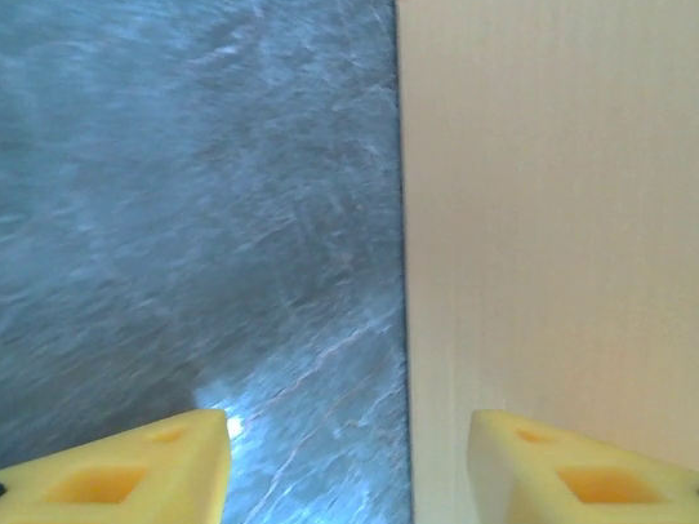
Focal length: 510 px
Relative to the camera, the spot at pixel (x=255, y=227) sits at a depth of ten centimetres.
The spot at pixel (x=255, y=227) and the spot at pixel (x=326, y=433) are five centimetres apart.
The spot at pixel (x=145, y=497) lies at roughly six centimetres from the camera.
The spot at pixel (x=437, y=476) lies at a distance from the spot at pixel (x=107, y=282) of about nine centimetres.
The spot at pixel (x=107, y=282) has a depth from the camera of eight centimetres.
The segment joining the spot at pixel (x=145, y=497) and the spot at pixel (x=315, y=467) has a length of six centimetres.
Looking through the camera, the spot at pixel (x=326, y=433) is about twelve centimetres away.
